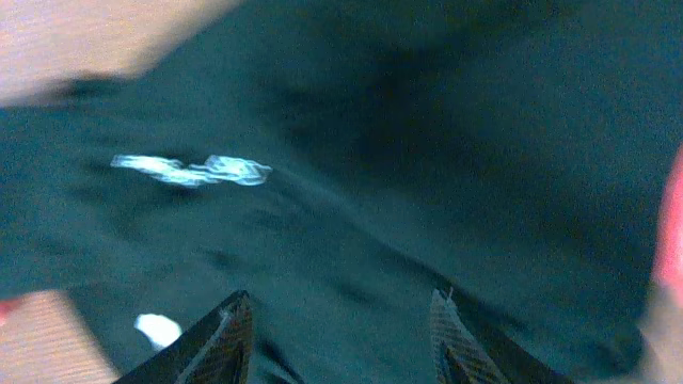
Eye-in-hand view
Query: How far away from the viewer does the spot at pixel 426,26 sit?
Result: That's 25.1 cm.
Query: How far does the camera sit from the spot at pixel 555,38?
Result: It's roughly 24.3 cm from the lens.
Query: What's the straight distance from the spot at pixel 210,93 over to the spot at pixel 426,26?
Result: My estimate is 16.8 cm.
Query: Are the camera and the spot at pixel 207,283 separated by more than 60 cm? Reply YES or NO.
Result: NO.
Query: How far back from the lens is the spot at pixel 210,93?
Result: It's about 26.3 cm away.
